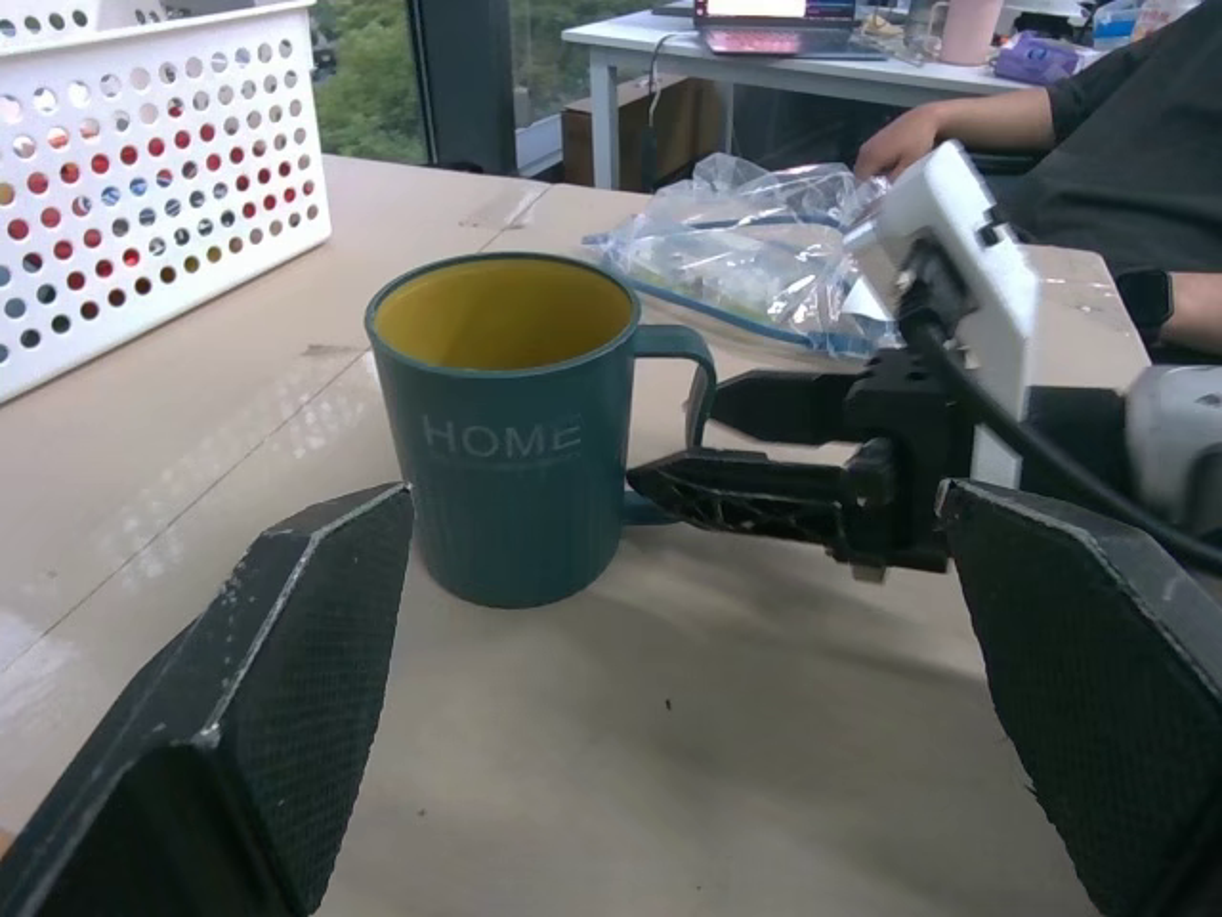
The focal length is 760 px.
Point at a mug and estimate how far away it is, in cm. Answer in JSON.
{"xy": [537, 440], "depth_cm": 20.6}
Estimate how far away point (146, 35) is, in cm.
35.1
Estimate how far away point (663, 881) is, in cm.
17.9
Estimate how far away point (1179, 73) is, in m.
0.850
